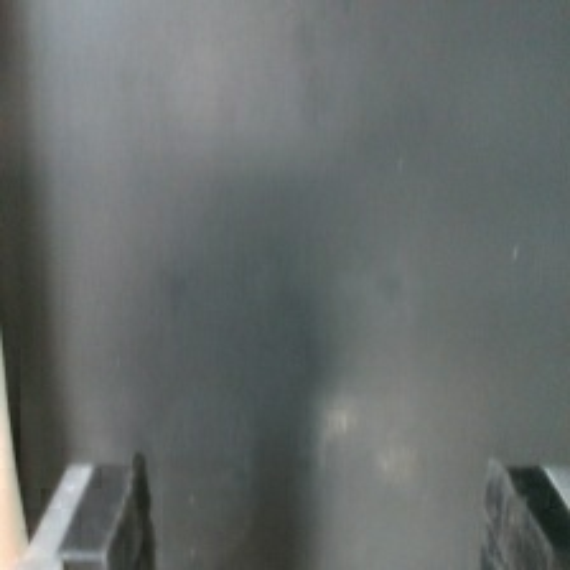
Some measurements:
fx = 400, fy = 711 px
In this picture, how far from the camera is pixel <253, 253>? Round it.
=> 12 cm
Report the point-to-point distance between pixel <410, 301> and pixel <253, 253>. Round it.
=> 5 cm
Let me know whether pixel <400, 52> is farther from the camera than 4.6 cm.
=> yes
is pixel <477, 520> more distant from the lens than pixel <8, 304>
=> yes
What is the distance between pixel <400, 52> and pixel <540, 230>, measured point to point? Round it.
=> 6 cm
Tell me how far into the scene pixel <540, 230> sits, measured from the camera. Round it.
=> 13 cm
How far off is pixel <410, 301> from whoever took this picture? Round it.
=> 13 cm
How far is pixel <540, 209> located from pixel <8, 304>? Round it.
=> 16 cm
